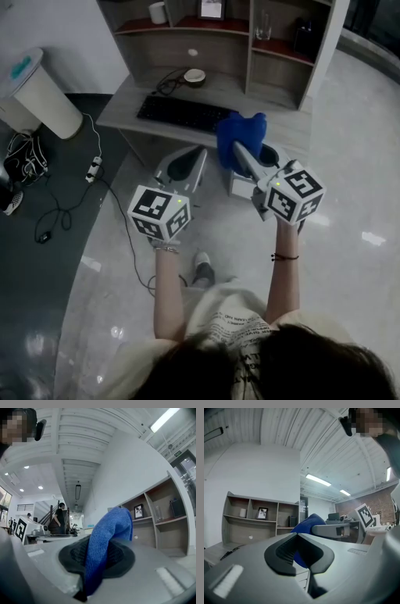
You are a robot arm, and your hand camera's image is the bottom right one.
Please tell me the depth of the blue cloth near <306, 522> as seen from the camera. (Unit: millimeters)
Approx. 159 mm.

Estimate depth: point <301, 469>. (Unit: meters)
Approx. 2.06 m.

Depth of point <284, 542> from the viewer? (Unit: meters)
Approx. 0.07 m.

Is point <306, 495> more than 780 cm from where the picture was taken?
No.

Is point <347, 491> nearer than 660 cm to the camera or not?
Yes.

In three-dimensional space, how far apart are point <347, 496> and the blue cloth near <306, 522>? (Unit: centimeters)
Approx. 609 cm.

